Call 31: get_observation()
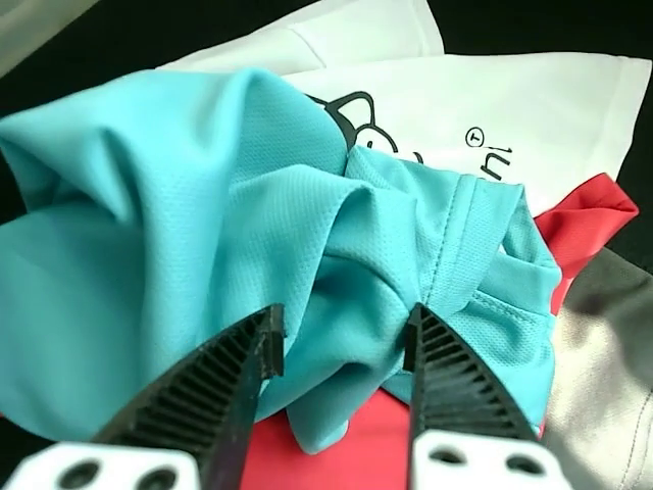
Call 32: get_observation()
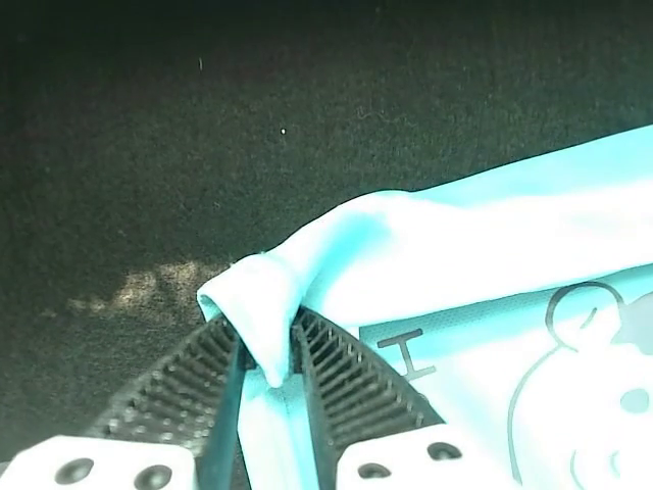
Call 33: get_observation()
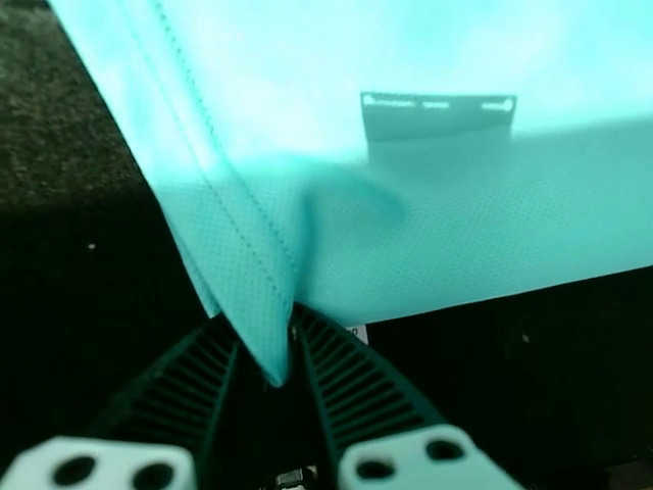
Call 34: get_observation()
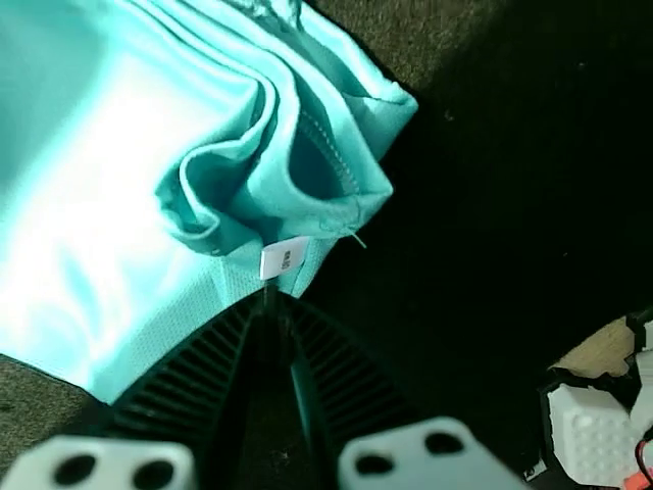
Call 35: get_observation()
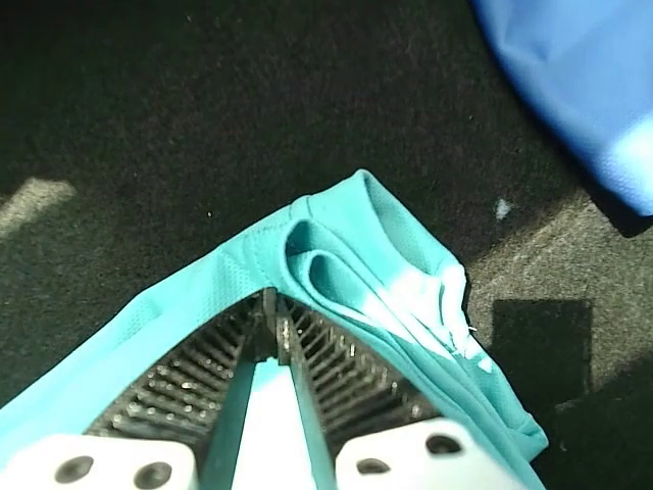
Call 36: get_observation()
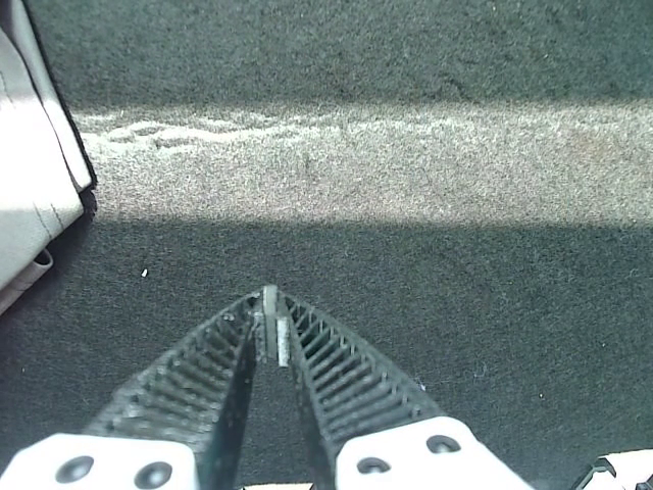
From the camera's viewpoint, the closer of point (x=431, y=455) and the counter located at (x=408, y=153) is point (x=431, y=455).
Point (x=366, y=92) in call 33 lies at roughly 11.5 centimeters from the camera.
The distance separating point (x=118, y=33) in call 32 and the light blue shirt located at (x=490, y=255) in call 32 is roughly 14.6 centimeters.
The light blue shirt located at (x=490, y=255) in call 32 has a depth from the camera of 14.1 centimeters.
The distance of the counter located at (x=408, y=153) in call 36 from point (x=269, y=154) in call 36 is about 6.4 centimeters.
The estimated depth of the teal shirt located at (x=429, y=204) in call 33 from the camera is 12.9 centimeters.
